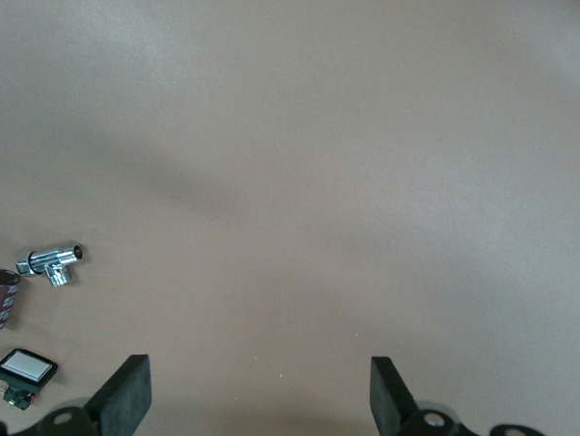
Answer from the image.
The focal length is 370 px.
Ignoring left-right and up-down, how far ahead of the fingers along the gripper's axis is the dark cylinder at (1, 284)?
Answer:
0.206 m
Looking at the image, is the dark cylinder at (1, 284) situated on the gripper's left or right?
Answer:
left
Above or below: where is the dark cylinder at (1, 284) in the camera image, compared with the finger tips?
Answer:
above
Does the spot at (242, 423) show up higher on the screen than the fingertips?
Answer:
no
